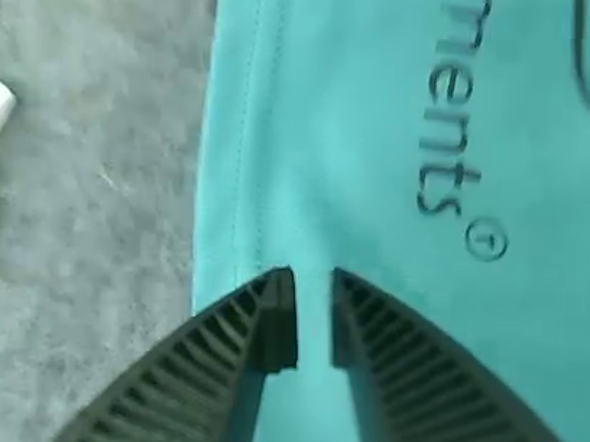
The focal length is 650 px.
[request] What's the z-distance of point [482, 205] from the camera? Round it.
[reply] 0.18 metres
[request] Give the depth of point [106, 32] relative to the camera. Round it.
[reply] 0.19 metres
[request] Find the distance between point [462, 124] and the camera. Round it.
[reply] 0.18 metres
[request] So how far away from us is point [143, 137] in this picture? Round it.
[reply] 0.18 metres
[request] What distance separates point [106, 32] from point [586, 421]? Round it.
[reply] 0.17 metres
